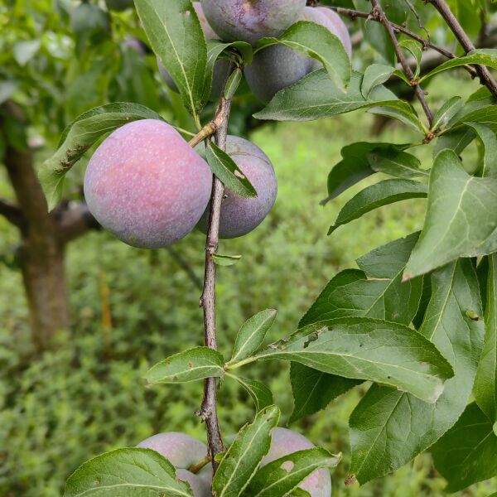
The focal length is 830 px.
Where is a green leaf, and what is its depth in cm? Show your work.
Location: (407, 414)
Edge pixels: (364, 482), (475, 275)
Apparent size = sqrt((475 - 364)**2 + (482 - 275)**2) = 235 px
Actual size ~ 9.9 cm
Distance from the camera = focal length * actual size / apparent size = 830 * 9.9 / 235 = 35.0 cm
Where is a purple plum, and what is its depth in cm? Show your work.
Location: (147, 184)
Edge pixels: (113, 132), (182, 237)
Apparent size = sqrt((182 - 113)**2 + (237 - 132)**2) = 126 px
Actual size ~ 5.1 cm
Distance from the camera = focal length * actual size / apparent size = 830 * 5.1 / 126 = 33.6 cm
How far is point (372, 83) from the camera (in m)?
0.36
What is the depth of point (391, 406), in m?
0.35
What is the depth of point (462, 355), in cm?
34.9
